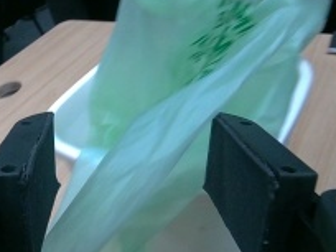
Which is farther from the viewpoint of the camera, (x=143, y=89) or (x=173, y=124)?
(x=143, y=89)

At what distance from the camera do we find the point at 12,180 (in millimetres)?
70

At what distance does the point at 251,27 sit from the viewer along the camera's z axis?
0.173 meters

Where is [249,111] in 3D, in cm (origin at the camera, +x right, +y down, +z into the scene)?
(3.5, -0.6, 16.6)

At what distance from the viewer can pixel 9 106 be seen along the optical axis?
0.509 m

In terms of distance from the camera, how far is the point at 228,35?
174 mm

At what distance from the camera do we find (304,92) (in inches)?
7.22

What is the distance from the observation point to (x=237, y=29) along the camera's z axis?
6.86 inches

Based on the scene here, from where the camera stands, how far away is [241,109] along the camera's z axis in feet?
0.543

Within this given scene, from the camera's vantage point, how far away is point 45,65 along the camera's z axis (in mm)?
596

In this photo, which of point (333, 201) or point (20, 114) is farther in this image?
point (20, 114)

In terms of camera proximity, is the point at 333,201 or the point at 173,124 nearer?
the point at 333,201

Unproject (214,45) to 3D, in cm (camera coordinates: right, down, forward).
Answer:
(2.1, -3.7, 17.4)

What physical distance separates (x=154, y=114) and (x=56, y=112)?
0.299ft

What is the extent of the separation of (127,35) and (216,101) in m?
0.077

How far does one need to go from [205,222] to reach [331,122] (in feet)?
0.901

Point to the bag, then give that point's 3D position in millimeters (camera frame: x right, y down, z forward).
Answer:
[201,47], at (15, -37, 175)

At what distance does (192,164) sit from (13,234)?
0.075m
